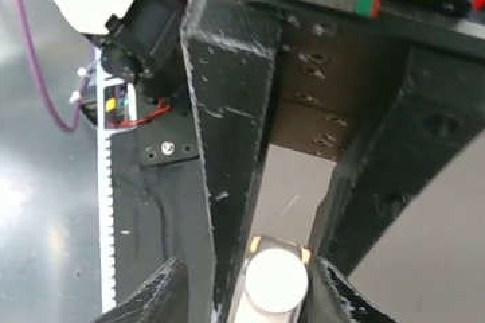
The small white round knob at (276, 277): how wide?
about 16 mm

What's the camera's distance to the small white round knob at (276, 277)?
about 133 mm

